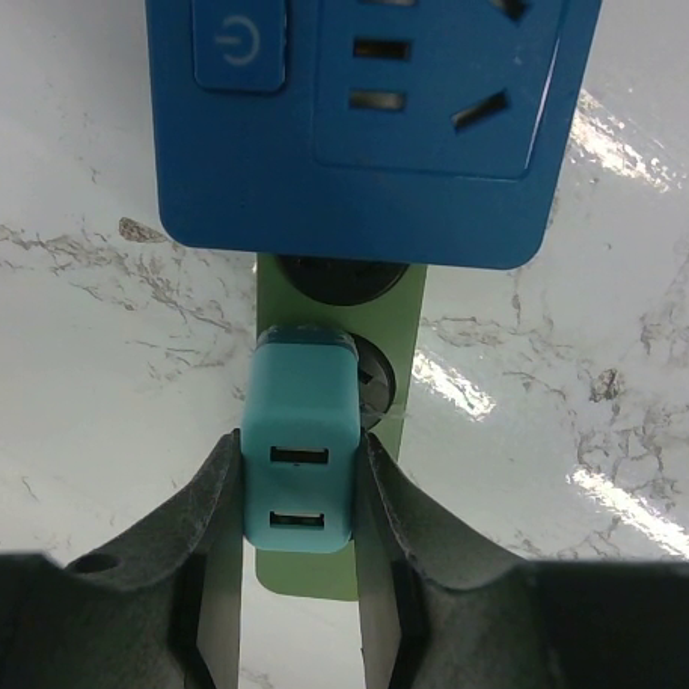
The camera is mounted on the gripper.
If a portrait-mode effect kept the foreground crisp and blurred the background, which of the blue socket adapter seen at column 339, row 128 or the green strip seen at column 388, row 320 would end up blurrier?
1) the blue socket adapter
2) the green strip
2
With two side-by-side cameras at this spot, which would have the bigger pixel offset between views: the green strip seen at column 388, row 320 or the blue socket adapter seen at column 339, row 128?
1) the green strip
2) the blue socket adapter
2
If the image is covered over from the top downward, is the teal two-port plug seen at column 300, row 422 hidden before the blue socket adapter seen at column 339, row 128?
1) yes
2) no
2
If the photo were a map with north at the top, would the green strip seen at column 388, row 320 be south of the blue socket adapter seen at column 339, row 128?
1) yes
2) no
1
